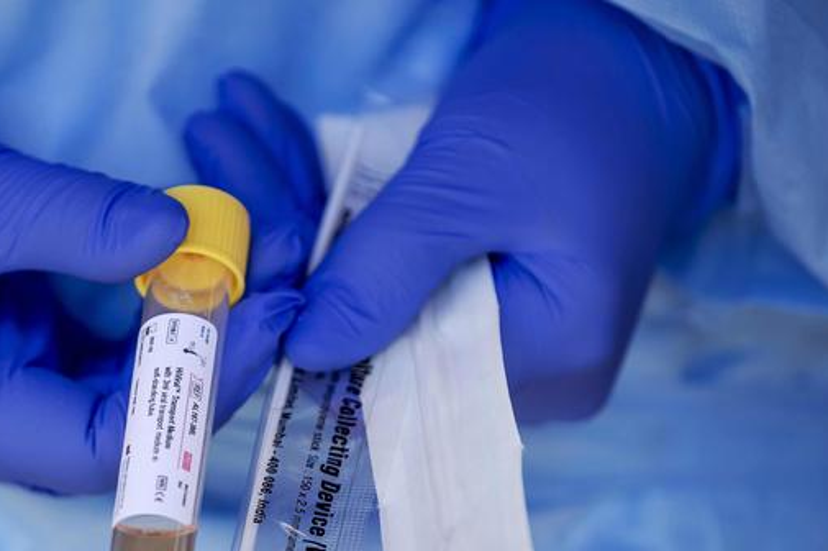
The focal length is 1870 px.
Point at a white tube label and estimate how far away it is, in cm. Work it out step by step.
Location: (168, 418)
Edge pixels: (153, 514), (182, 314)
Size in the image = sqrt((182 - 153)^2 + (514 - 314)^2) = 202 px
Physical size: about 4.7 cm
Distance from the camera = focal length * physical size / size in the image = 1870 * 4.7 / 202 = 43.5 cm
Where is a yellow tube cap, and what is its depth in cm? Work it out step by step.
Location: (210, 233)
Edge pixels: (205, 186), (230, 304)
Size in the image = sqrt((230 - 205)^2 + (304 - 186)^2) = 121 px
Physical size: about 3.0 cm
Distance from the camera = focal length * physical size / size in the image = 1870 * 3.0 / 121 = 46.4 cm
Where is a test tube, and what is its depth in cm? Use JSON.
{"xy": [171, 432], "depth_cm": 43.3}
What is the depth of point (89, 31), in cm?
51.5
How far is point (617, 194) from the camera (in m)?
0.505
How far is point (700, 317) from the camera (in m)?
0.582
